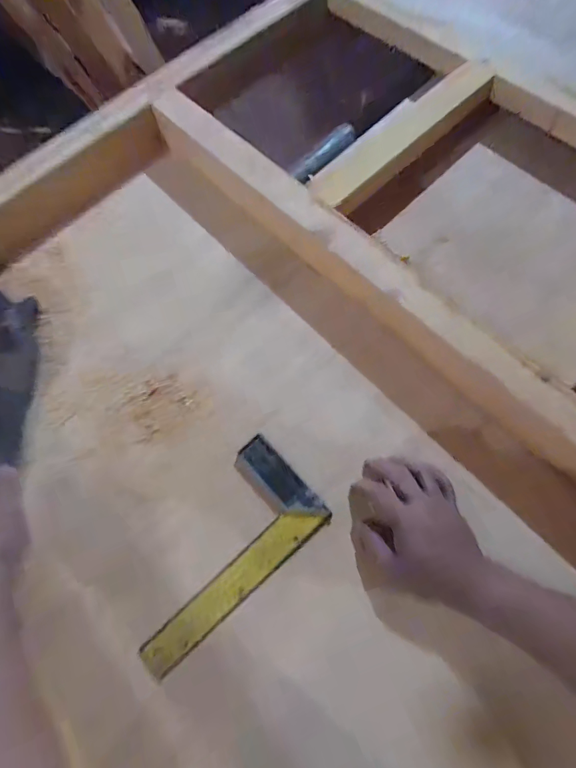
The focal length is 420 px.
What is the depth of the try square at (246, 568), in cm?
47.8
